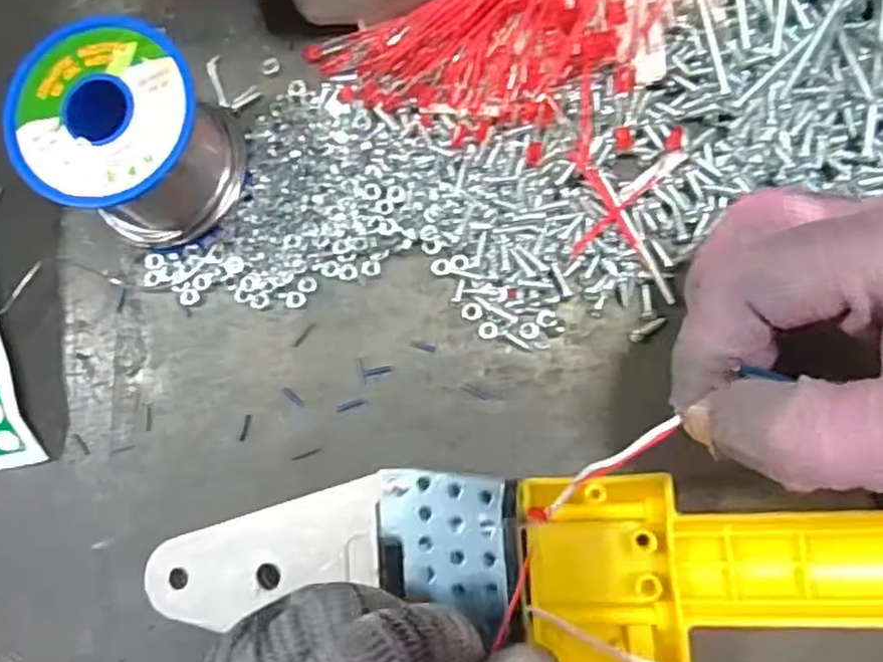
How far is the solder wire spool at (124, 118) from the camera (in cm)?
26.9
